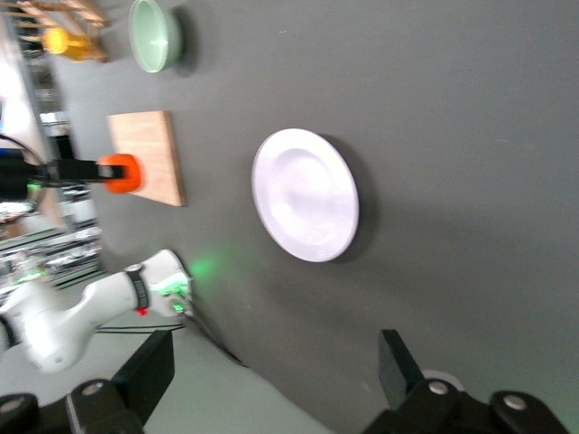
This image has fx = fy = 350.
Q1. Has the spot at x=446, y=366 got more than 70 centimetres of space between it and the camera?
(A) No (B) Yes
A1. A

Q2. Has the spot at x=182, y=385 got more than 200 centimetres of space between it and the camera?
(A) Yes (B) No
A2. B

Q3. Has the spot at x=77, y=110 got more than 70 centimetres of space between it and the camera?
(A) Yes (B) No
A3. A

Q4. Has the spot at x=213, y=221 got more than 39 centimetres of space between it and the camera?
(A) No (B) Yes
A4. B

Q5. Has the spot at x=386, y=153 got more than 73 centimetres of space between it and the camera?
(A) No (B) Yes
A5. A

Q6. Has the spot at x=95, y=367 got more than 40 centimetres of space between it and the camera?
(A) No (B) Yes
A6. B

